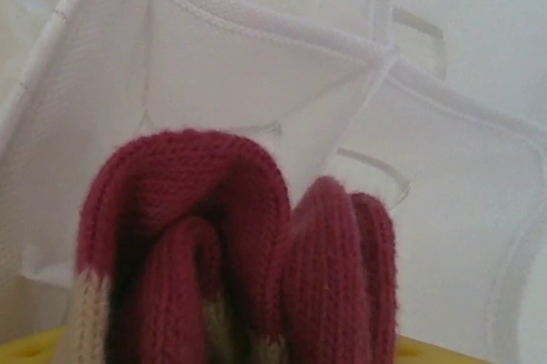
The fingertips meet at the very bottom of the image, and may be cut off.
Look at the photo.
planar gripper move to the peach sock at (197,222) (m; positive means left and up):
+0.003, +0.031
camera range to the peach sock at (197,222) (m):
0.077
